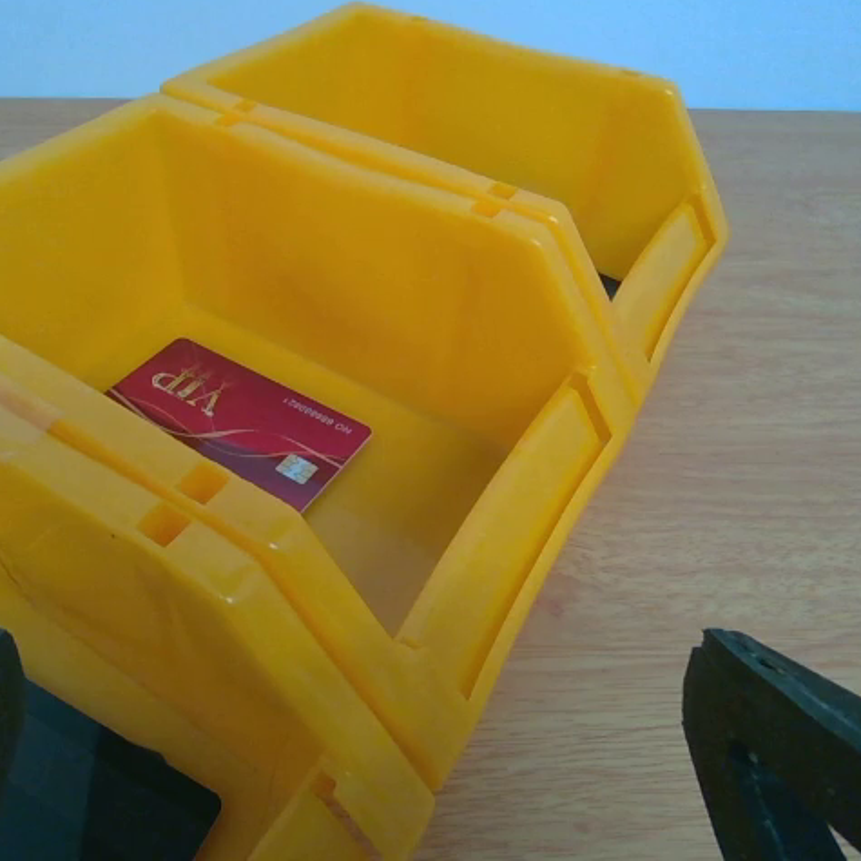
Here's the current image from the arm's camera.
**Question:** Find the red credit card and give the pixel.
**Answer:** [243, 425]

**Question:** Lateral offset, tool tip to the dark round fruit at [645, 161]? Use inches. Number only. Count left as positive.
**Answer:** Can't see any dark round fruit

